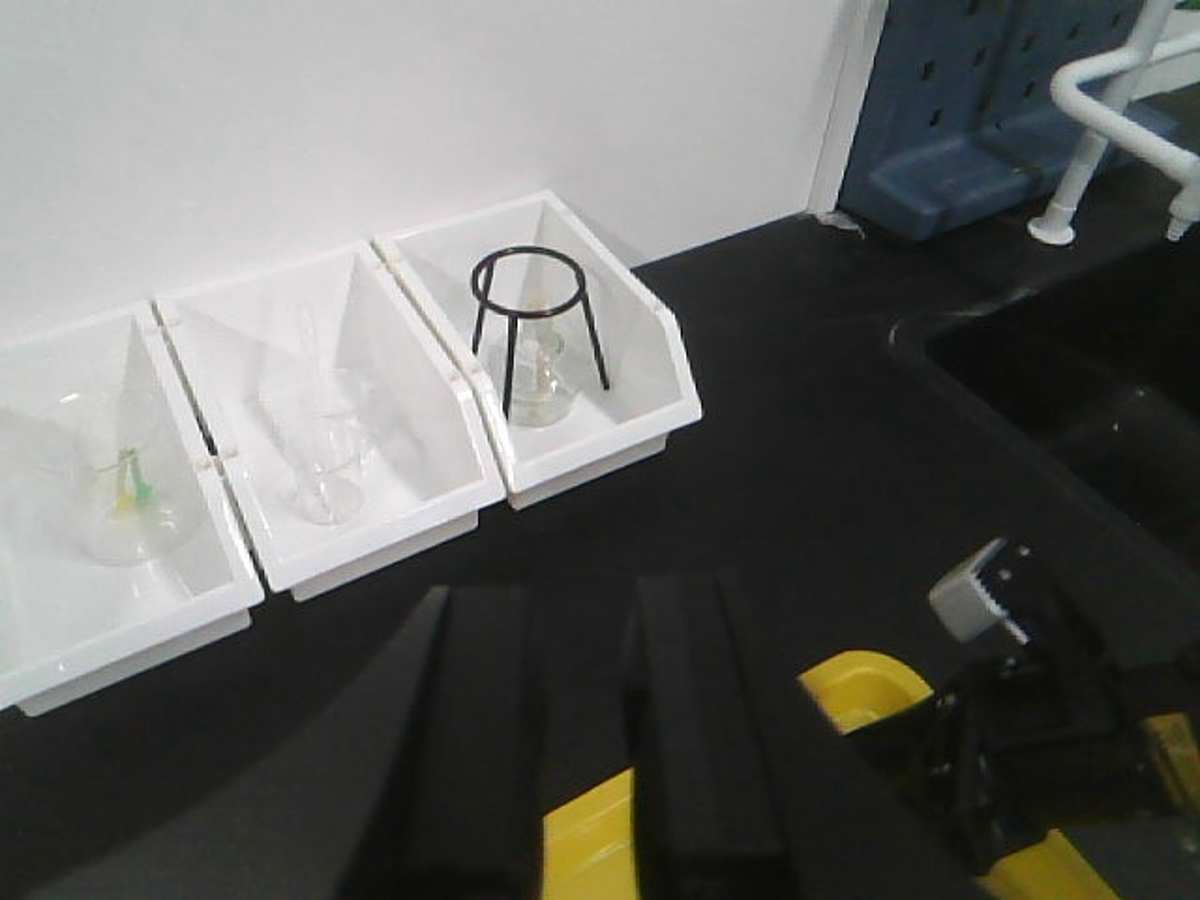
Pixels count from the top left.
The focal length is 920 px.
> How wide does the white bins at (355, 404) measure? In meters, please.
0.150m
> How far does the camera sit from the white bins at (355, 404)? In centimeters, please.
71.9cm
